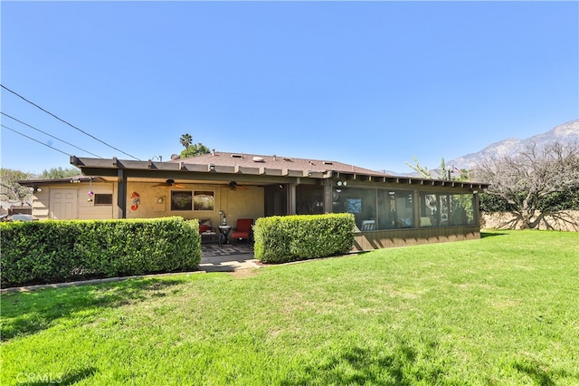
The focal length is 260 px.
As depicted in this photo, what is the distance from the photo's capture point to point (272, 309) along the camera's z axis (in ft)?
12.5

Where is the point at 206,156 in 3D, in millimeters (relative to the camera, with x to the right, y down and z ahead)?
(-4363, -1931, 13766)

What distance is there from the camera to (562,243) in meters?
10.2

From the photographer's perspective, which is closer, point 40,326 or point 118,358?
point 118,358

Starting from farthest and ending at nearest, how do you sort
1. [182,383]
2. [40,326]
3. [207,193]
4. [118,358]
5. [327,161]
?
[327,161]
[207,193]
[40,326]
[118,358]
[182,383]

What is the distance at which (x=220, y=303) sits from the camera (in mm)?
4043

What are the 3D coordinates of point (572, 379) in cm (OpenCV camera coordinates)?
(239, 157, 221)

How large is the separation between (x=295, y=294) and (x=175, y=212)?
858cm

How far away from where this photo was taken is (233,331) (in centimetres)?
310

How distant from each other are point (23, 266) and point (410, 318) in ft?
22.6

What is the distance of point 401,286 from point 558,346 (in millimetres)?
2295

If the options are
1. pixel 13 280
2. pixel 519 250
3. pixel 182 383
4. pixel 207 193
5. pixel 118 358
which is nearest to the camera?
pixel 182 383

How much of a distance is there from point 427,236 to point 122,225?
11.2 metres

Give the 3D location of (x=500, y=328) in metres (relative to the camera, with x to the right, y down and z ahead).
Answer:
(2.55, 1.64, 3.16)

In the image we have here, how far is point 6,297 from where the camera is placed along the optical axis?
4.38 m

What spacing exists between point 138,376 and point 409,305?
3.53 metres

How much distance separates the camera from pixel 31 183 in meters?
10.0

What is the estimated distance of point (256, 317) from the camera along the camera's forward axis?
3502 mm

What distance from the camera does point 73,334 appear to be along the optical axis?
117 inches

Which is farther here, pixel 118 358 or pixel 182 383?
pixel 118 358

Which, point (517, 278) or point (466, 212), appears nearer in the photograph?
point (517, 278)

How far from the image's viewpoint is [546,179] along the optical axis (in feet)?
50.2

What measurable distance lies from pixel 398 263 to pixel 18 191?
36.2 m
